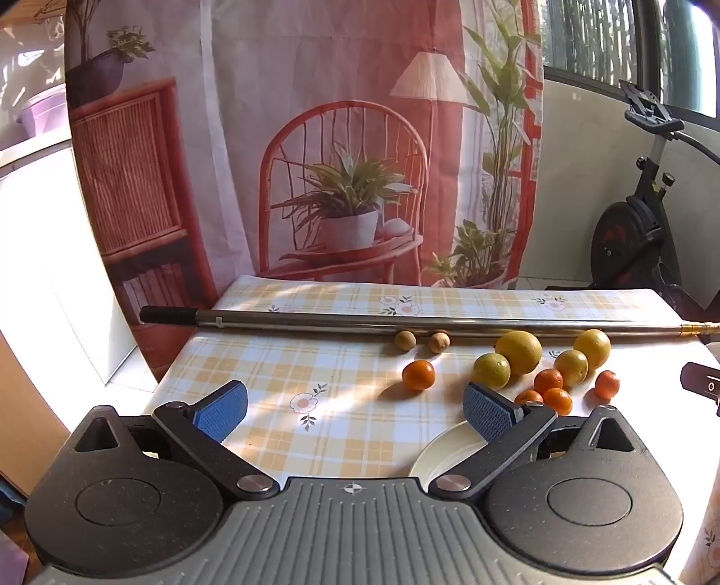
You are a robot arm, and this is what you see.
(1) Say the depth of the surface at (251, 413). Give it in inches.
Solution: 14.2 in.
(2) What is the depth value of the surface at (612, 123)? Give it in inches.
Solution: 40.5 in.
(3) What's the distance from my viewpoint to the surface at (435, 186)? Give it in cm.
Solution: 79.8 cm.
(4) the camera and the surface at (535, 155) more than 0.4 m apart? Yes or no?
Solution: Yes.
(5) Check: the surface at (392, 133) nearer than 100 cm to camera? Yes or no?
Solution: Yes.
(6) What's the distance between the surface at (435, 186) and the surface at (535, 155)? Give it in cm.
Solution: 44.3 cm.
